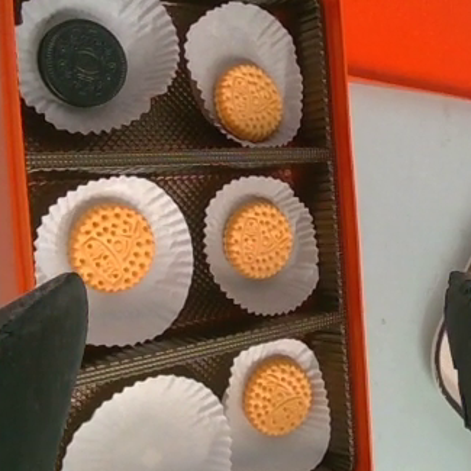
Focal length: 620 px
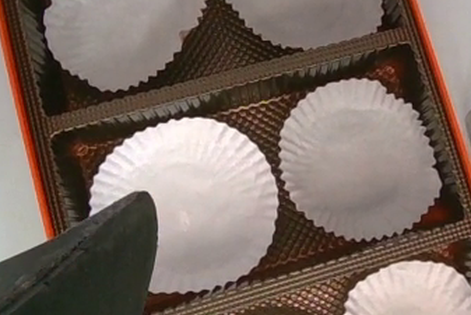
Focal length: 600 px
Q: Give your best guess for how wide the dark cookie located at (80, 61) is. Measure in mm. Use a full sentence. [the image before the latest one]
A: The width of the dark cookie located at (80, 61) is 46 millimeters.
